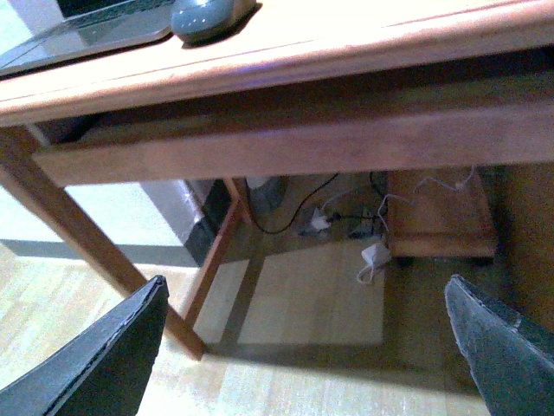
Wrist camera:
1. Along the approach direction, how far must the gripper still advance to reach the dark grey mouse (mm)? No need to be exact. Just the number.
232
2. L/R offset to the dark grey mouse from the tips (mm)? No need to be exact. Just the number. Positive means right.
-70
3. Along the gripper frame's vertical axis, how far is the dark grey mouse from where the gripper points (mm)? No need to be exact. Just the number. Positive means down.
-65
